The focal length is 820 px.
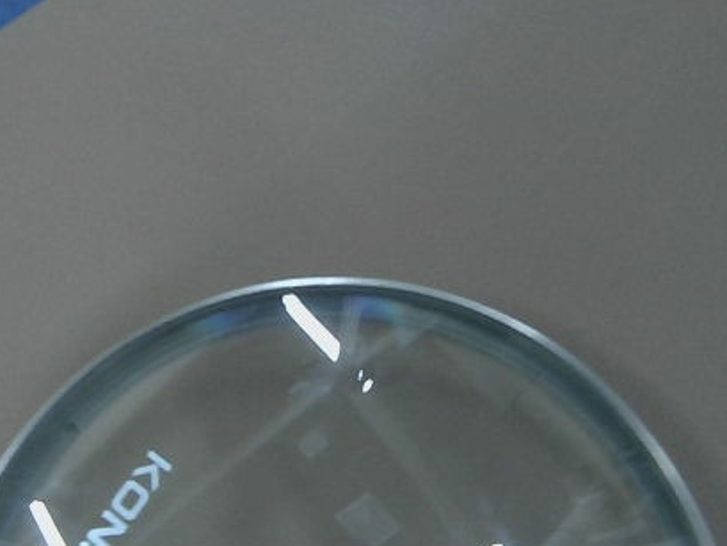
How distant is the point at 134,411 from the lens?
200 mm

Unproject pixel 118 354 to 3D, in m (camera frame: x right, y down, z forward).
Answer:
(-0.061, 0.020, 0.201)

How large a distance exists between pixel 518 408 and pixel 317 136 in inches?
3.42

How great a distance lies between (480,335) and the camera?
21.0cm

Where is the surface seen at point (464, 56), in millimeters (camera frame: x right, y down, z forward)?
(27, -58, 227)

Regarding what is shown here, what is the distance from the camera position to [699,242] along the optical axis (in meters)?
0.222

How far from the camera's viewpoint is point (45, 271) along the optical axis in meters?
0.207

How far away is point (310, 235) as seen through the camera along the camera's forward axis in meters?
0.214

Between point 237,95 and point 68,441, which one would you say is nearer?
point 68,441

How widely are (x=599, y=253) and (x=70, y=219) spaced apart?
0.452ft

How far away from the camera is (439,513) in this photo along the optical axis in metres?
0.202

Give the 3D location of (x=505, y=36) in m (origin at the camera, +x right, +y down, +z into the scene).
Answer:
(0.038, -0.064, 0.229)

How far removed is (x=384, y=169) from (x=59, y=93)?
89 millimetres

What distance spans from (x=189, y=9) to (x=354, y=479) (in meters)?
0.132

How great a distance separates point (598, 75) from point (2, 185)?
0.161 metres

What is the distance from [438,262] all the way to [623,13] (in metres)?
0.086

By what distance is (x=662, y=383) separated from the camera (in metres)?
0.215

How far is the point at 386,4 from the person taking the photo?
0.228 meters

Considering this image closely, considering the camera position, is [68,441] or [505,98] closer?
[68,441]

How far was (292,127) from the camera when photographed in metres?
0.219

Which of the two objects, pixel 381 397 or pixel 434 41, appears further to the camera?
pixel 434 41
